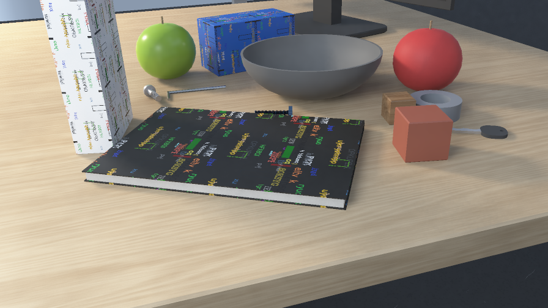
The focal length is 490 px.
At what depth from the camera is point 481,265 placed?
1.262 meters

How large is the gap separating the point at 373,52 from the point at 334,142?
0.212m

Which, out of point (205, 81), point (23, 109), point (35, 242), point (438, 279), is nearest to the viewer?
point (35, 242)

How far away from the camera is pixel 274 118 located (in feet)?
1.722

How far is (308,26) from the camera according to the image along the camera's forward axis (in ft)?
3.026

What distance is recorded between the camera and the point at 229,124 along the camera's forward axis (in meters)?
0.515

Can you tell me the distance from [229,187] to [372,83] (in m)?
0.322

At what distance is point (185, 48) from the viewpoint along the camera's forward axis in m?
0.660

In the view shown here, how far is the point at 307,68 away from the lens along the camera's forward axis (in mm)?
682

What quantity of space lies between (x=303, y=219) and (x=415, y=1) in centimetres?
49.5

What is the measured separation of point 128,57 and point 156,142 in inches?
14.77

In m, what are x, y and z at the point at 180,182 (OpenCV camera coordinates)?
(-0.078, 0.024, 0.411)

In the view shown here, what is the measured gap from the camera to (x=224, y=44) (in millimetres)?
683

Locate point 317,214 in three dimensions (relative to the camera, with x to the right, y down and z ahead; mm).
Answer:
(33, 46, 379)

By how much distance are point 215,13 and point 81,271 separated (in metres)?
0.891

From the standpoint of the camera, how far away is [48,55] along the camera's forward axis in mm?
831

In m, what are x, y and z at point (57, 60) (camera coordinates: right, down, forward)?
(-0.195, -0.084, 0.443)

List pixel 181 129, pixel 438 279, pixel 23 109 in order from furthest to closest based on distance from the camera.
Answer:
pixel 438 279
pixel 23 109
pixel 181 129

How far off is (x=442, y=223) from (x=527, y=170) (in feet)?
0.408

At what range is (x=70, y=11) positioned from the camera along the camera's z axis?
425 mm

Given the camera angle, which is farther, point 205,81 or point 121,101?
point 205,81

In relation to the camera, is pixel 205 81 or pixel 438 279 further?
pixel 438 279
